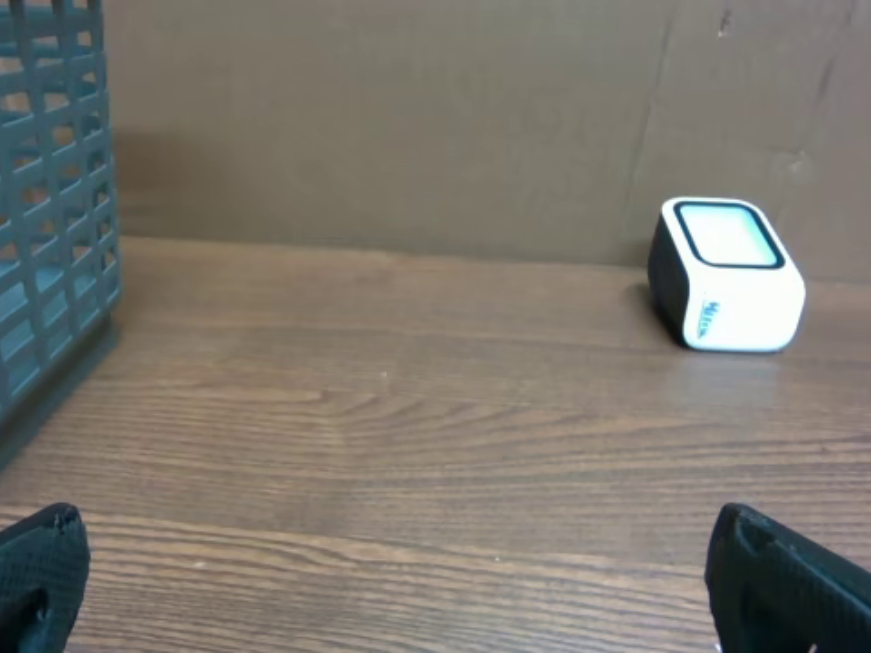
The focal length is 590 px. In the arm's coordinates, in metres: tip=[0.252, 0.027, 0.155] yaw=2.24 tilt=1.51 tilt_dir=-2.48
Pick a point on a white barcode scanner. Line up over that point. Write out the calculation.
White barcode scanner: at (726, 287)
Going straight down, the gripper lands: below the image
Gap right in the image ≈ 0.258 m
Gap up in the image ≈ 0.330 m
Image right, in the arm's axes = (cos(yaw), sin(yaw)) = (cos(2.24), sin(2.24)) = (-0.620, 0.784)
Image up, in the arm's axes = (-sin(yaw), cos(yaw)) = (-0.784, -0.620)
Move = gap right × image right + gap up × image up = 0.258 × (-0.620, 0.784) + 0.330 × (-0.784, -0.620) = (-0.419, -0.002) m
Target = tip + move = (0.252, 0.027) + (-0.419, -0.002) = (-0.167, 0.025) m
Length of the move = √((-0.419)² + (-0.002)²) = 0.419 m
Lined up already (within 0.02 m)? 0.419 ≥ 0.02, so no
